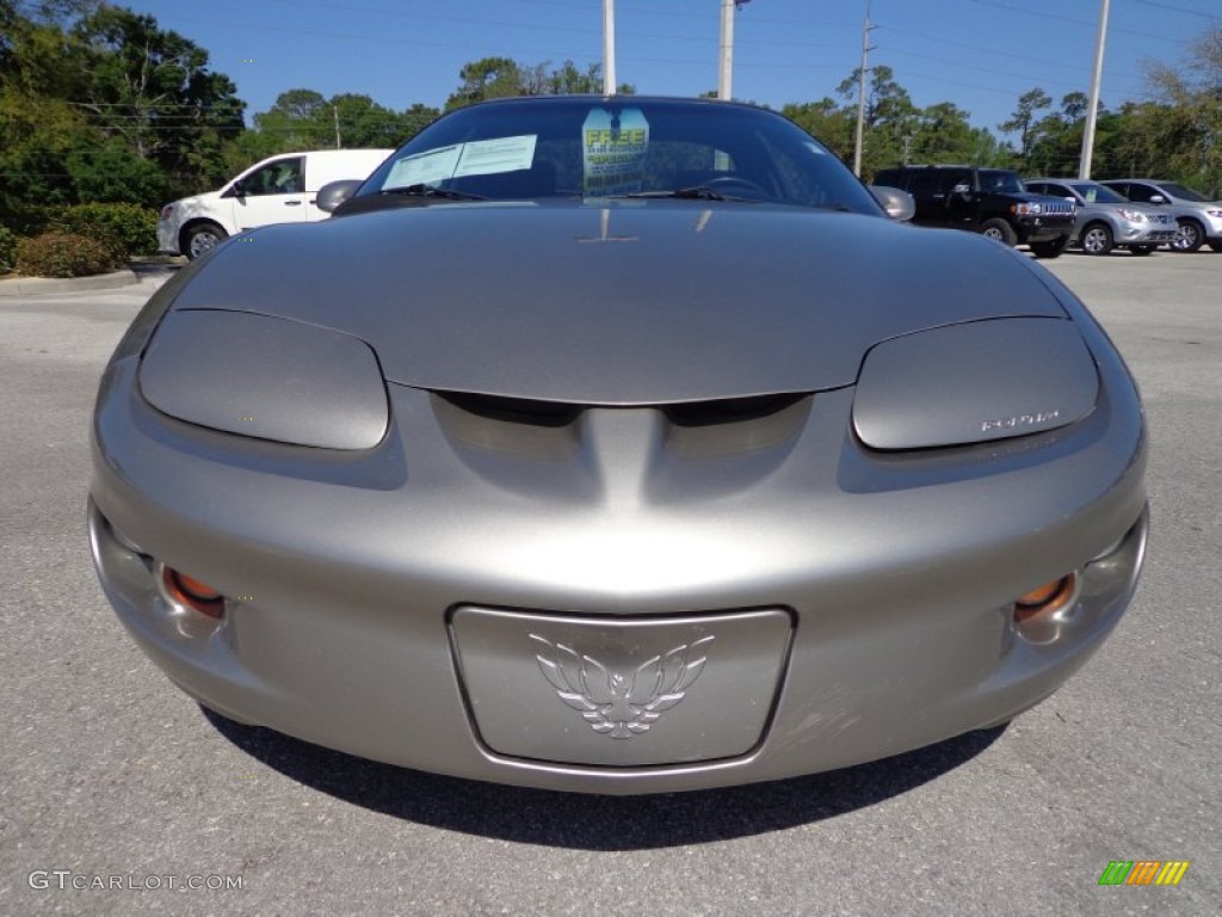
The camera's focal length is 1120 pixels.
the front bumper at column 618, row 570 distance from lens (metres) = 1.63
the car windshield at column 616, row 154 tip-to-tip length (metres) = 1.36
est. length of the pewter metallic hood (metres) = 1.63
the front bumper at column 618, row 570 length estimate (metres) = 1.62
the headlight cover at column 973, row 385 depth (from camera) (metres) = 1.91
